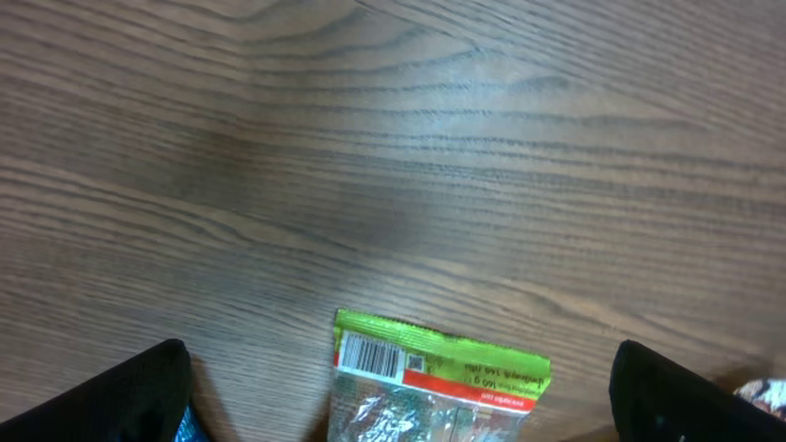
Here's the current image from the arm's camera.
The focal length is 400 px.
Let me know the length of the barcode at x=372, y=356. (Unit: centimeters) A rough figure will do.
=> close to 3 centimeters
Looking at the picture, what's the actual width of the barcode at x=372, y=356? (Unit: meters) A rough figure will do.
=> Probably around 0.02 meters.
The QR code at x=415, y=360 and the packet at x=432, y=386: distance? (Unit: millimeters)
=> It comes to 17 millimeters.
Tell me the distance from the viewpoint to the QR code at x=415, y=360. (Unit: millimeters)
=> Estimated at 236 millimeters.
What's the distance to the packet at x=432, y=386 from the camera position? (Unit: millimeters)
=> Approximately 230 millimeters.
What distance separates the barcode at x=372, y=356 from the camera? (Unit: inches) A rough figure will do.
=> Around 9 inches.
